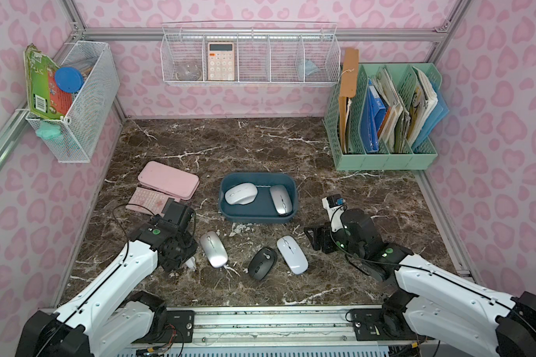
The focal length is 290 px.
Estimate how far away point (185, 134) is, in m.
1.17
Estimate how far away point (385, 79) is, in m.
0.98
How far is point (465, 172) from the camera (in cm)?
93.0
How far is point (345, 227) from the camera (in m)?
0.67
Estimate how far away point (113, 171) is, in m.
1.07
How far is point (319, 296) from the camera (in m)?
0.80
